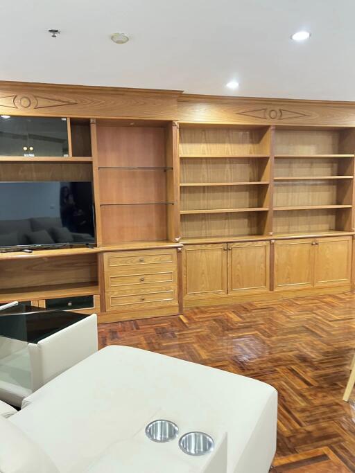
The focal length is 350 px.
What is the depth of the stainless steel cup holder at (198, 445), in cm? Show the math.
Opposite edges: (178, 443), (214, 443)
Actual size: about 10.2 cm
Size in pixels = 214 - 178 = 36 px
Distance from the camera = focal length * actual size / size in pixels = 350 * 10.2 / 36 = 99.2 cm
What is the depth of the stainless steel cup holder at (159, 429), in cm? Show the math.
Opposite edges: (144, 431), (178, 431)
Actual size: about 10.4 cm
Size in pixels = 178 - 144 = 34 px
Distance from the camera = focal length * actual size / size in pixels = 350 * 10.4 / 34 = 107.1 cm
